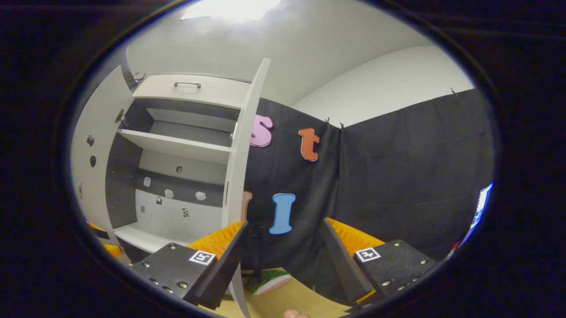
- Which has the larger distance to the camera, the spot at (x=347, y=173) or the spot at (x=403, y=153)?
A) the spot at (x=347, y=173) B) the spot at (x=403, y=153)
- A
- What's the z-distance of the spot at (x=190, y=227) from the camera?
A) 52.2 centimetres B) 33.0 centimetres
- A
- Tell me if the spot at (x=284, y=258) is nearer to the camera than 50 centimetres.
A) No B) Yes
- A
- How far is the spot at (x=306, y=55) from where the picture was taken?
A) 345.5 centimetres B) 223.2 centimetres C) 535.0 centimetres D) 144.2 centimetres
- D
